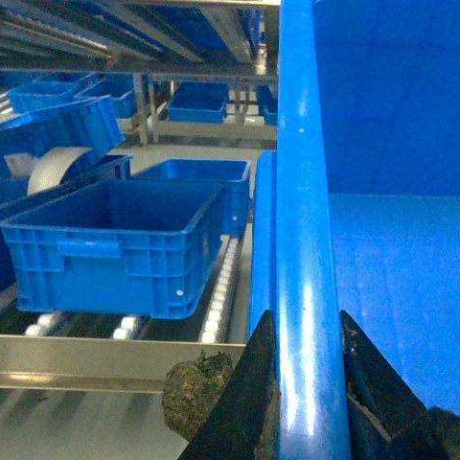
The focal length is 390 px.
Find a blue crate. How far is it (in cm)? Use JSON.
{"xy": [117, 246], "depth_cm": 60.8}
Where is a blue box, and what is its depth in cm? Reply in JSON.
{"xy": [85, 124], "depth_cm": 112.7}
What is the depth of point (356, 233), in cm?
29.7
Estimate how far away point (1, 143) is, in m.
1.019
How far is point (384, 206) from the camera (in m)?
0.308
